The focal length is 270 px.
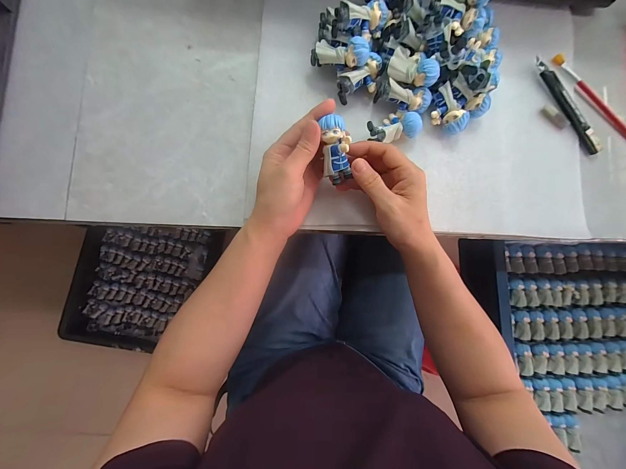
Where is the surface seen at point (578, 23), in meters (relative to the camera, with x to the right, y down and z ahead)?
(0.370, -0.294, 0.376)

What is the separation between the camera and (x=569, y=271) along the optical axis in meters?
0.56

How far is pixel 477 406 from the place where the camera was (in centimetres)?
28.2

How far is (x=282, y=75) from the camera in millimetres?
321

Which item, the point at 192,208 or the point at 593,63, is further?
the point at 593,63

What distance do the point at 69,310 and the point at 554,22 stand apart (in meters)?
1.33

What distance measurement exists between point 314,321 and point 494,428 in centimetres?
26.4

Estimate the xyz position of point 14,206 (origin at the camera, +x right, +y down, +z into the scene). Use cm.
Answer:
(-31.2, -2.9, 28.2)

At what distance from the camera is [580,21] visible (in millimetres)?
375

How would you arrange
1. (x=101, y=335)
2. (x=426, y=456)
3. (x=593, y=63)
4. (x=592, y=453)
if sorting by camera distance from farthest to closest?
(x=101, y=335)
(x=592, y=453)
(x=593, y=63)
(x=426, y=456)

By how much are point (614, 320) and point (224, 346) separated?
0.77 meters

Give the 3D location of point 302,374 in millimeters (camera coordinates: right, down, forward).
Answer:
(-12, 160, 308)

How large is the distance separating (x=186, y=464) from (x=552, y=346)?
26.13 inches

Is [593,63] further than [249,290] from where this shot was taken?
Yes

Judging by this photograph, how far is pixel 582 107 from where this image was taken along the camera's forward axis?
1.140 feet

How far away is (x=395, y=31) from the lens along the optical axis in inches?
11.82

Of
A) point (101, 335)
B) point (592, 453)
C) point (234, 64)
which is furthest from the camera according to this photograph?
point (101, 335)

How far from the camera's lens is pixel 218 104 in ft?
1.02

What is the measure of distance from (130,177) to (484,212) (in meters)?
0.41

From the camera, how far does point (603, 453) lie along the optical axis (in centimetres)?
52.9

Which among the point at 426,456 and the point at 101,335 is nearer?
the point at 426,456

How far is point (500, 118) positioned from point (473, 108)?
2.02 inches

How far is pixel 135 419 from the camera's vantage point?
0.23m
